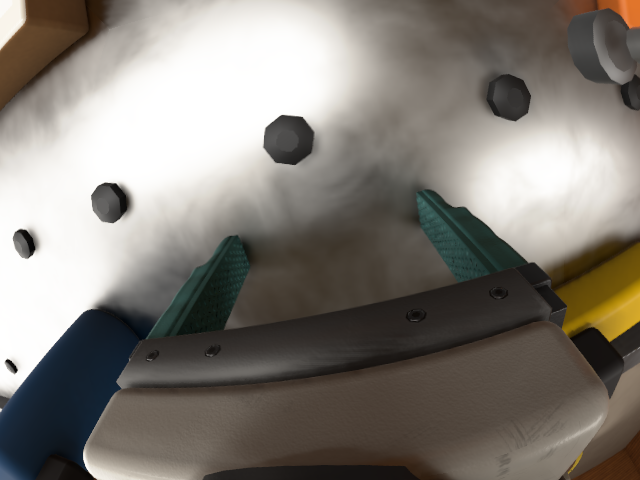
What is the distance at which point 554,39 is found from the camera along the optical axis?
0.419 ft

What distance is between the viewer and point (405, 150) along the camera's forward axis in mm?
165

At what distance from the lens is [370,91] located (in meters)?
0.152

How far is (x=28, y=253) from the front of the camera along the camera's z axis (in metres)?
0.190

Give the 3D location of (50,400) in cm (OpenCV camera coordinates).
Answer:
(-17.4, 10.4, 12.8)

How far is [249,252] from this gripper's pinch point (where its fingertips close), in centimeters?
5.2

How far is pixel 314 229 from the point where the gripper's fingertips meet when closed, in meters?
0.009

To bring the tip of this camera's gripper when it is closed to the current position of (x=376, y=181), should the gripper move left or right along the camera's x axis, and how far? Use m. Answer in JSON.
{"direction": "right", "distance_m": 0.026}

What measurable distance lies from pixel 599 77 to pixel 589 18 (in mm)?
27

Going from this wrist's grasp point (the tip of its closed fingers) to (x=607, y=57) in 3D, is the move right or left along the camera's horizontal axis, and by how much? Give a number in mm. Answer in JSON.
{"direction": "right", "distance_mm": 115}

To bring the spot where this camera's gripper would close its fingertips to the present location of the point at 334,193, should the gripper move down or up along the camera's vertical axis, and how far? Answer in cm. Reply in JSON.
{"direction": "up", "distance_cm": 2.1}

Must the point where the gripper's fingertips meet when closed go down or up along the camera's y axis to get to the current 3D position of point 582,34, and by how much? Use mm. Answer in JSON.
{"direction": "up", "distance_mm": 83}

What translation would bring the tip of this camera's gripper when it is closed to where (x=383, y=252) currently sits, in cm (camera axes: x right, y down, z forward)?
(3.4, 1.3, 0.5)

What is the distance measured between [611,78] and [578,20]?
1.19 inches

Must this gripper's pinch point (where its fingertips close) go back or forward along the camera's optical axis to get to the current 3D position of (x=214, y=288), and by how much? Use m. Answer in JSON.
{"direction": "back", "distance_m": 0.044}

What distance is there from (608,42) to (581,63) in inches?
0.73

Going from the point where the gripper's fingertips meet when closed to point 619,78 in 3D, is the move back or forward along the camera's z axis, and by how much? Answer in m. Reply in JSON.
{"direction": "back", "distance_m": 0.108}

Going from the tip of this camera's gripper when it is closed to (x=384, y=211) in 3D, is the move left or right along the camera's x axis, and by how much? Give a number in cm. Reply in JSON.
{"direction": "right", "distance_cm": 3.2}

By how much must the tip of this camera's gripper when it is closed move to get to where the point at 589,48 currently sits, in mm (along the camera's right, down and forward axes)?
(109, -76, -107)

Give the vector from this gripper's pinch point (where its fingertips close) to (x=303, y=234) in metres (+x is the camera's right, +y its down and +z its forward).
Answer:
(-0.016, 0.002, 0.001)
